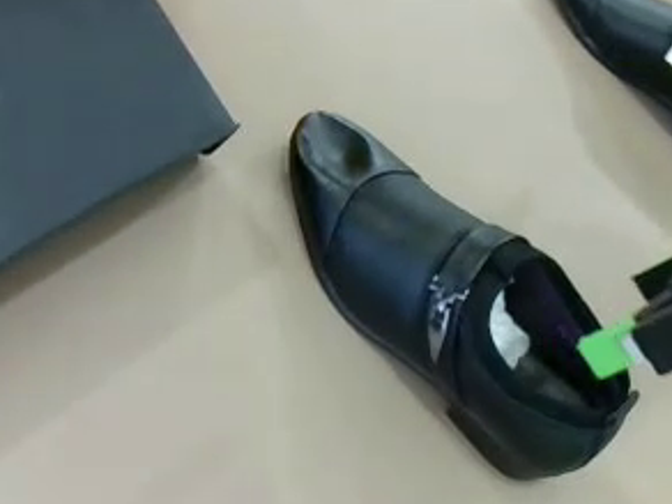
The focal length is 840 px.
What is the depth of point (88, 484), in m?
0.42
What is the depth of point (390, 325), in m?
0.49
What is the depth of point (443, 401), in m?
0.51
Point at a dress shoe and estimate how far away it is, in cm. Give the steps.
Pixel: (433, 284)
Edges: (294, 135), (604, 444)
Size in the image = √((604 − 294)² + (444 − 135)²) = 438 px
Physical size ≈ 26.5 cm
Distance from the camera = focal length × physical size ÷ size in the image = 840 × 26.5 ÷ 438 = 50.8 cm
